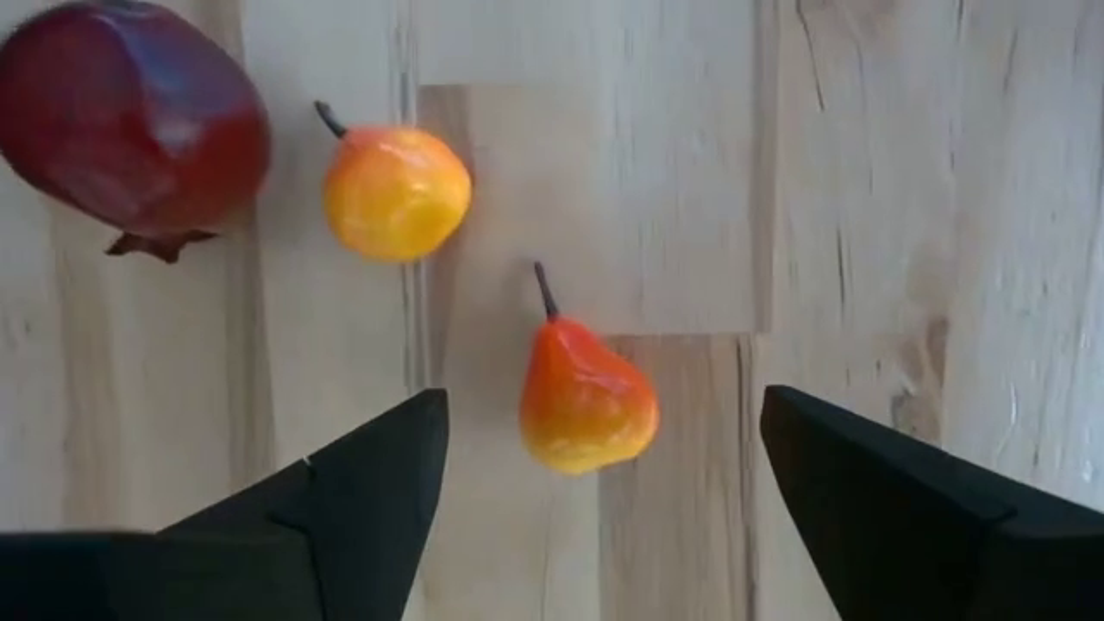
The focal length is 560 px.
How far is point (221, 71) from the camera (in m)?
0.115
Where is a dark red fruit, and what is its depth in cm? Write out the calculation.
Pixel: (130, 114)
Endpoints: (64, 202), (207, 37)
Size in pixels = sqrt((207 - 64)^2 + (202 - 37)^2) = 218 px
Real size: about 4.3 cm
Depth = focal length * real size / size in pixels = 560 * 4.3 / 218 = 11.0 cm
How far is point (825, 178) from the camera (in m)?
0.136
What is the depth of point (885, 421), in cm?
14.2
